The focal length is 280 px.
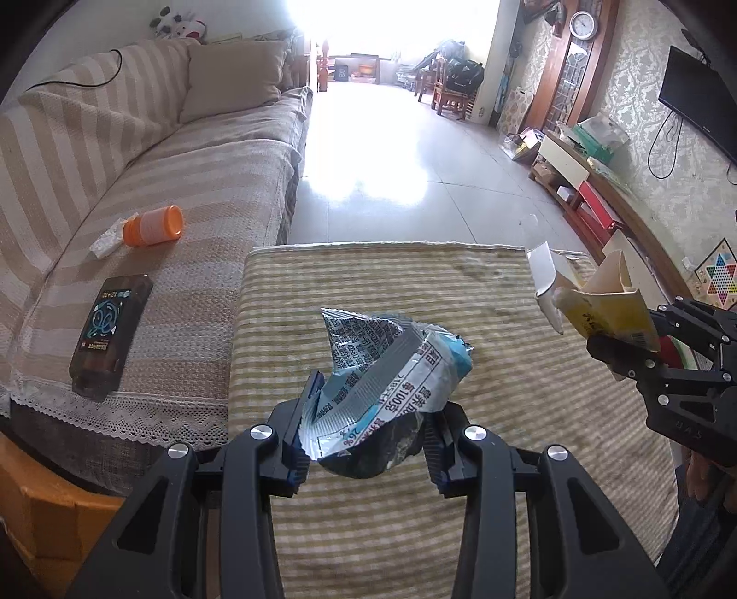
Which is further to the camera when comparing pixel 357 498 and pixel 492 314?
pixel 492 314

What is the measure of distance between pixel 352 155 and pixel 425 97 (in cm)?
215.0

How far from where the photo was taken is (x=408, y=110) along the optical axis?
224.7cm

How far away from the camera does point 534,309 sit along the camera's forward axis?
0.302m

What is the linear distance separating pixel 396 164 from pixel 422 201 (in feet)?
1.283

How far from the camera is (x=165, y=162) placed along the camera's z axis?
0.579 meters

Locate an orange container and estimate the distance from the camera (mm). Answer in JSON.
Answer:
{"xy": [155, 225], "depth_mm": 345}

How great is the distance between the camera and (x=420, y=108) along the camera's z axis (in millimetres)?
2360

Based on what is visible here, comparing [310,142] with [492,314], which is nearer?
[492,314]

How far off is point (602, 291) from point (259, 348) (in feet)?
0.833

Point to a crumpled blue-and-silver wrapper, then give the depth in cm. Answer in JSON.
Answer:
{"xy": [392, 363], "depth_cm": 9.4}

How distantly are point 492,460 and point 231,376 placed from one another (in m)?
0.220

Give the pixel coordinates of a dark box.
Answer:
(110, 331)

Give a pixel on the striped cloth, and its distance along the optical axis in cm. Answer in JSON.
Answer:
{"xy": [482, 295], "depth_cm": 30.5}

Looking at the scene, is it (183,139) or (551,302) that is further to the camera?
(183,139)

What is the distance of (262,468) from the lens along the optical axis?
0.066m

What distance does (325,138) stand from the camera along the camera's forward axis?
1.578 metres

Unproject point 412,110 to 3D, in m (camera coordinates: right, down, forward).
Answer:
(0.431, -1.971, 2.259)

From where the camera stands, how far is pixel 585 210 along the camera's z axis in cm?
116.9

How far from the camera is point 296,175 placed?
2.308ft

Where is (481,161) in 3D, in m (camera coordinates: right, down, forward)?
(0.774, -1.029, 1.645)
